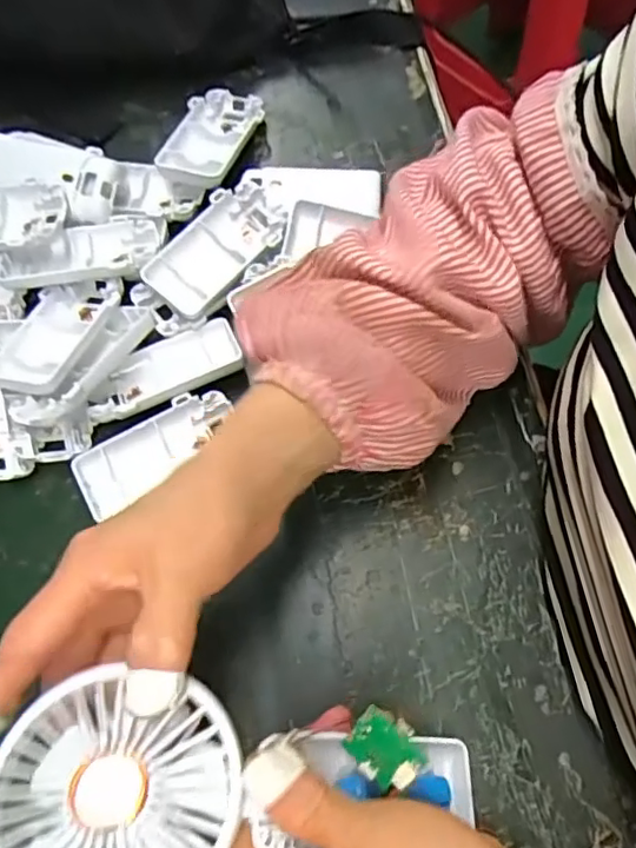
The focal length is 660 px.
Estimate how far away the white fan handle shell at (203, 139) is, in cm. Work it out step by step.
Edge pixels: (237, 95), (178, 183)
Physical span ~ 7.1 cm
Span in pixels = sqrt((237 - 178)**2 + (183 - 95)**2) = 106 px
Depth = focal length * physical span / span in pixels = 660 * 7.1 / 106 = 44.2 cm
